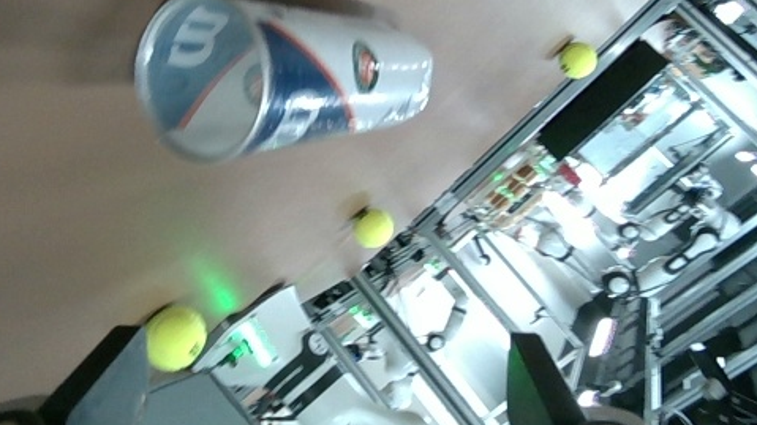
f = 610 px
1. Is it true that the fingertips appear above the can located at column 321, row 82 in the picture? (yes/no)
No.
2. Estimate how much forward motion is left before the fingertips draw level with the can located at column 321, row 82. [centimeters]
15.5 centimeters.
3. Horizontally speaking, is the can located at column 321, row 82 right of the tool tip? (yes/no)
No.
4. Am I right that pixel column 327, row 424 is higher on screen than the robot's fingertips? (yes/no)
No.
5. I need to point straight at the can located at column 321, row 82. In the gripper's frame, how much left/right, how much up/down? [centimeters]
Left by 1.3 centimeters, up by 7.5 centimeters.
